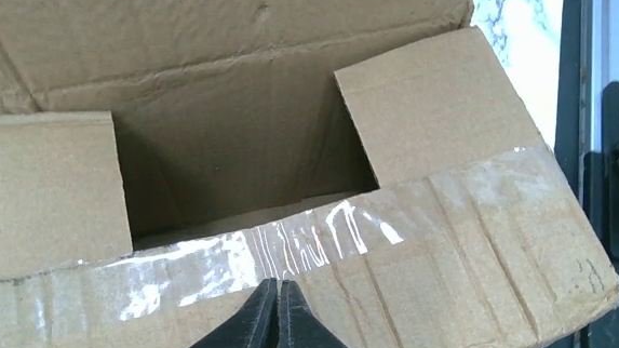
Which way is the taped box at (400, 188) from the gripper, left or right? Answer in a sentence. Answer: To reach the taped box at (400, 188), the hand has to go right.
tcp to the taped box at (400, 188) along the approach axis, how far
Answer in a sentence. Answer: Moving straight along its axis, the tool tip reaches the level of the taped box at (400, 188) after 4.1 centimeters.
